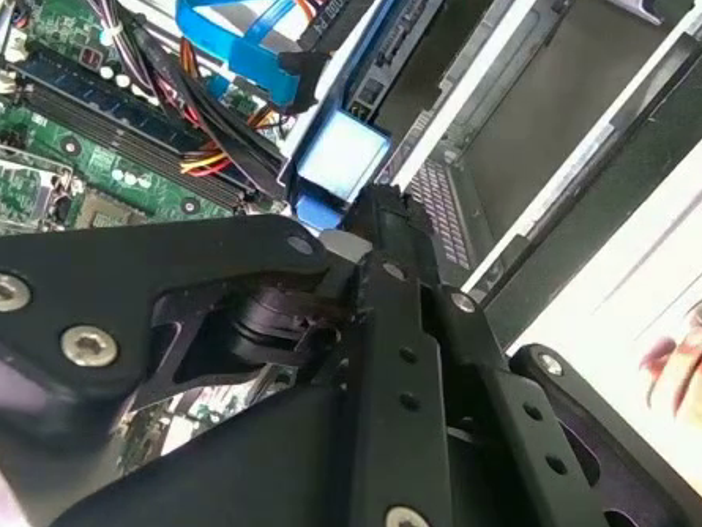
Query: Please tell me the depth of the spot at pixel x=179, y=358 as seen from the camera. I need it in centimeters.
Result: Approximately 10.0cm.
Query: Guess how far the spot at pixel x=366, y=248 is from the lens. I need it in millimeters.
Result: 136mm, roughly.
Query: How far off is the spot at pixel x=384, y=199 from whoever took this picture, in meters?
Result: 0.157m or so.
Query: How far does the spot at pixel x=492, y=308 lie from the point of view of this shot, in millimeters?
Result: Somewhere near 218mm.
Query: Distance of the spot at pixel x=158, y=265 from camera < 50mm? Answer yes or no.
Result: No
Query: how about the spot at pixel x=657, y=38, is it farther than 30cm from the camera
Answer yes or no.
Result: No
